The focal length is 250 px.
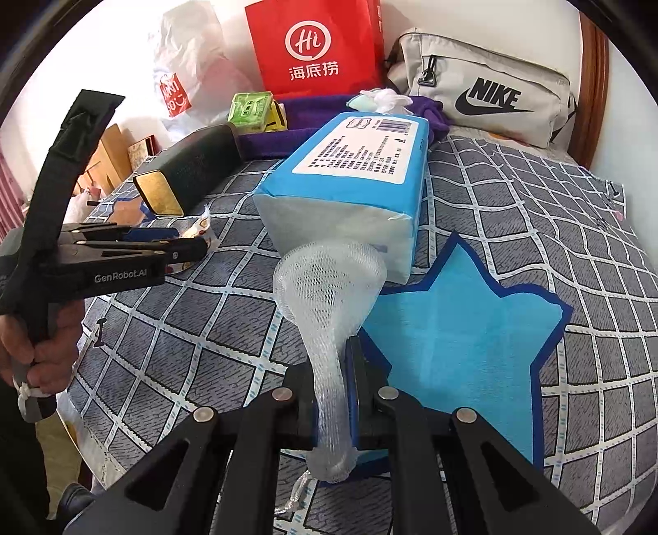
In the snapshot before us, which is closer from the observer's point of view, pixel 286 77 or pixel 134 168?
pixel 286 77

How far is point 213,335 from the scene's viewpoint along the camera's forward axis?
138 millimetres

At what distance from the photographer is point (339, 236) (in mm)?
134

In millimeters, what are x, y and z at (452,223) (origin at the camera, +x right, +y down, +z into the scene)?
(91, -44, 178)

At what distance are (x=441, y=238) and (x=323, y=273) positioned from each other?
0.10 m

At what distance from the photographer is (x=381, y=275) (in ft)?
0.44

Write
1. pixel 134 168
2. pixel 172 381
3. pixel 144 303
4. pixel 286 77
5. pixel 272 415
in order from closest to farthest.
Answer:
pixel 272 415, pixel 172 381, pixel 144 303, pixel 286 77, pixel 134 168

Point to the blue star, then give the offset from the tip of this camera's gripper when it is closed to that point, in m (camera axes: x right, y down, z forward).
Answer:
(464,342), offset (0.066, -0.005, -0.013)

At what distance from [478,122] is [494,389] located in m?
0.41

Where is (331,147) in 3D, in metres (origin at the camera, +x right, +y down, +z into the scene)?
(-0.002, -0.087, 0.151)

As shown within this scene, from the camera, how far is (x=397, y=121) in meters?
0.18

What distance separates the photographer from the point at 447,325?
124mm

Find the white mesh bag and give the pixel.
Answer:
(329, 296)

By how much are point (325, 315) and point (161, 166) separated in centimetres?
22.4

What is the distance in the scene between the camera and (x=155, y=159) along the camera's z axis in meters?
0.21

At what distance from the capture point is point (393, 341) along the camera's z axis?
123 millimetres

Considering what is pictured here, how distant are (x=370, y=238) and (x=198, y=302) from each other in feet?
0.40

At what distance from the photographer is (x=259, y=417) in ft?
0.21

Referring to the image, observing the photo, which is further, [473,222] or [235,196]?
[235,196]
